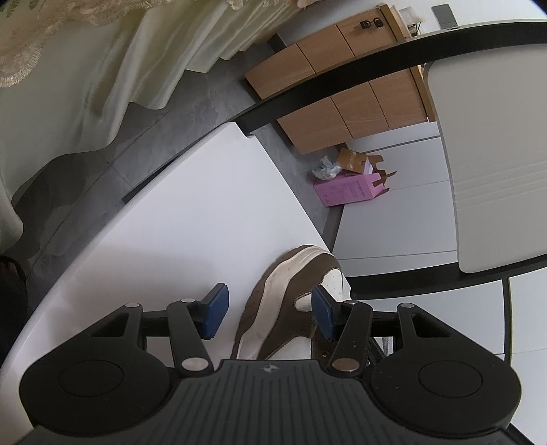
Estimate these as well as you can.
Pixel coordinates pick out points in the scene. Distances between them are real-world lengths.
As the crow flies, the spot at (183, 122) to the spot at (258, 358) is 68.0 centimetres.
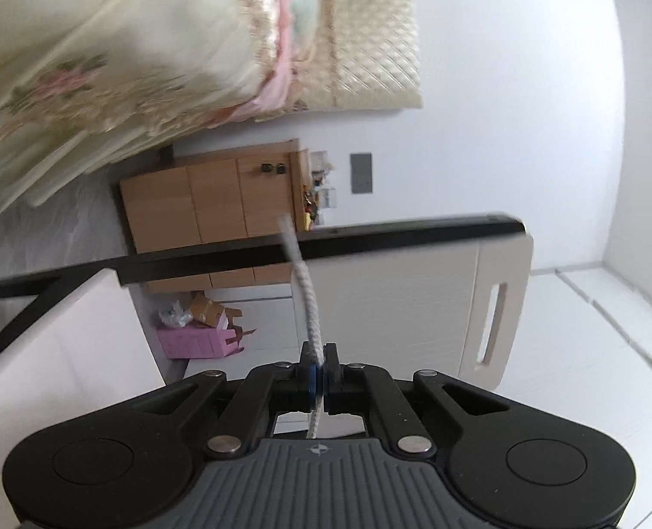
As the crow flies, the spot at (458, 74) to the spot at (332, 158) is 69.1 centimetres.
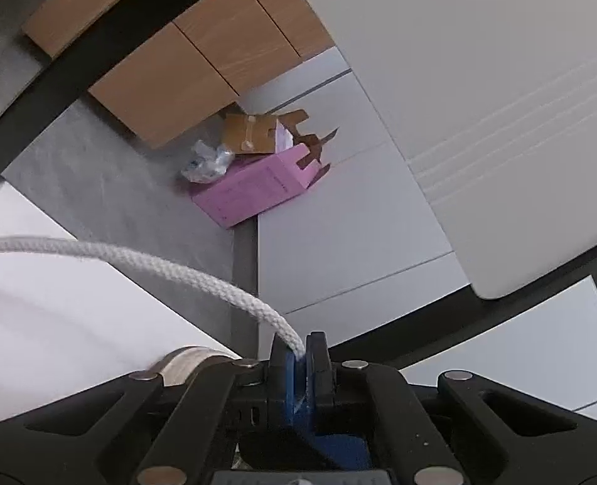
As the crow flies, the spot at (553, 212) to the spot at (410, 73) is 15.5 centimetres.
